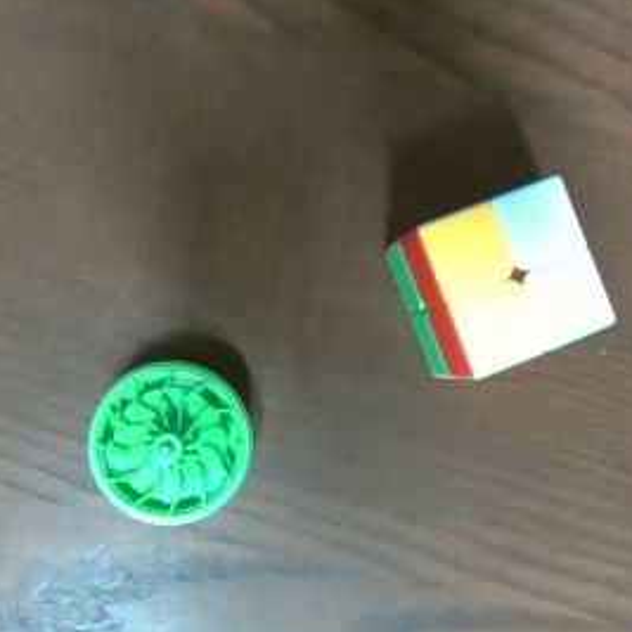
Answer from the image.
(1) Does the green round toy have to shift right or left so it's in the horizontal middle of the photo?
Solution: Right.
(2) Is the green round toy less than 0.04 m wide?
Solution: No.
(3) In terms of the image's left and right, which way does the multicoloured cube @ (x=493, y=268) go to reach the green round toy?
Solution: Left.
